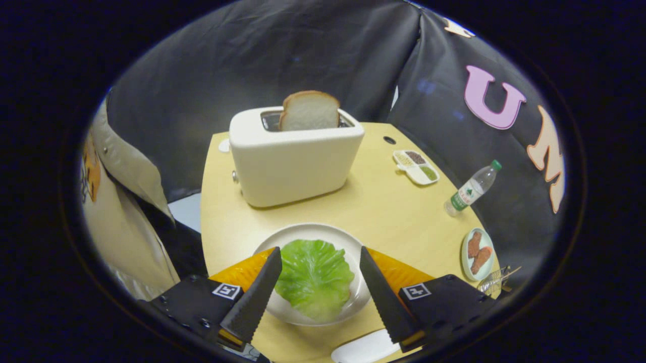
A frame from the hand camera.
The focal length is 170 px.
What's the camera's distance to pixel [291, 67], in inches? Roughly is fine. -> about 20 inches
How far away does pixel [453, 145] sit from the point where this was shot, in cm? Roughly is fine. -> about 53 centimetres
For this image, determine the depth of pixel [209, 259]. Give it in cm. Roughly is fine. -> about 21 centimetres
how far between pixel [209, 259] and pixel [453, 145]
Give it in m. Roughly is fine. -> about 0.88 metres
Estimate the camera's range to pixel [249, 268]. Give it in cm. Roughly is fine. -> about 10 centimetres
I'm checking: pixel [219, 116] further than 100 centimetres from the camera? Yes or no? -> no
